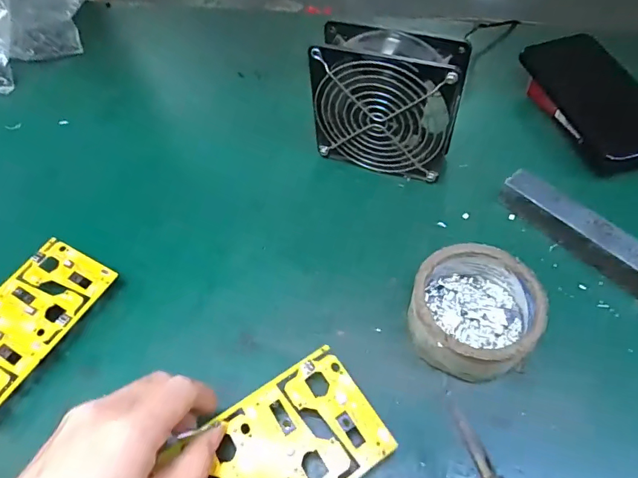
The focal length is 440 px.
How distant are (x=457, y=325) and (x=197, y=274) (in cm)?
21.6

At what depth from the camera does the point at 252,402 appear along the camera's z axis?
0.292 m

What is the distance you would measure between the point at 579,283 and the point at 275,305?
238 mm

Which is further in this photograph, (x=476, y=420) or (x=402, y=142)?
(x=402, y=142)

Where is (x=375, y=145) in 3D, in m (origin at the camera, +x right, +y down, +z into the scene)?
(0.050, -0.083, 0.394)

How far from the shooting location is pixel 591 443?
280mm

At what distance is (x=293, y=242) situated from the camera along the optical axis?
387 millimetres

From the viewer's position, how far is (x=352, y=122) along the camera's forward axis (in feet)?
1.257

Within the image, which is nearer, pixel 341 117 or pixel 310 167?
pixel 341 117

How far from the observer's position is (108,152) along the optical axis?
489 mm

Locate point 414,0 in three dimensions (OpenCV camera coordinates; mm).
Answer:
(440, -1106, 2046)

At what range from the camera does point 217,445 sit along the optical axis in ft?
0.882

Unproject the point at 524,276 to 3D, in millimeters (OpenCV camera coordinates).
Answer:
(143, 26, 309)

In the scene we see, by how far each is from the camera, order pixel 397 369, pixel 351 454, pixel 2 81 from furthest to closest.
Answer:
1. pixel 2 81
2. pixel 397 369
3. pixel 351 454

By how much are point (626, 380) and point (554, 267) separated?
0.092m

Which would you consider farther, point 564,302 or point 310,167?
point 310,167

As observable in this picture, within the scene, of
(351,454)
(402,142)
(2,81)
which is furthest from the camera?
(2,81)

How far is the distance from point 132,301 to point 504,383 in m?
0.291

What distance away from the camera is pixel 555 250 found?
1.179 feet

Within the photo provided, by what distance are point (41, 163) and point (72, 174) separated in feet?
0.130

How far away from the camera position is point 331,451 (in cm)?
27.2

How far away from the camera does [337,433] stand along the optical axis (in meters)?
0.278

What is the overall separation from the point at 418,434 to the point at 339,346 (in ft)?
0.263
